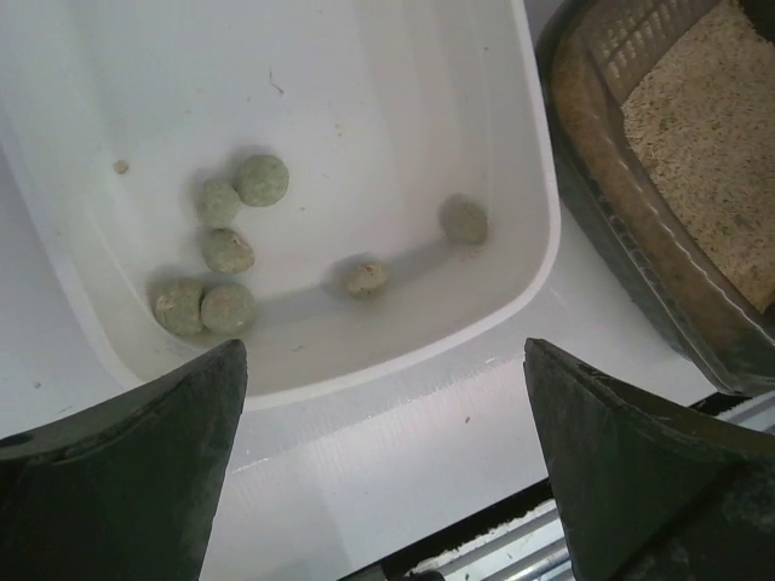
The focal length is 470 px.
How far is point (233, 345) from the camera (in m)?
0.138
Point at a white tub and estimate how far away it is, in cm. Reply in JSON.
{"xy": [394, 108], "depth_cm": 33.6}
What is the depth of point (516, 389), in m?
0.388
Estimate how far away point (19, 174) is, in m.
0.210
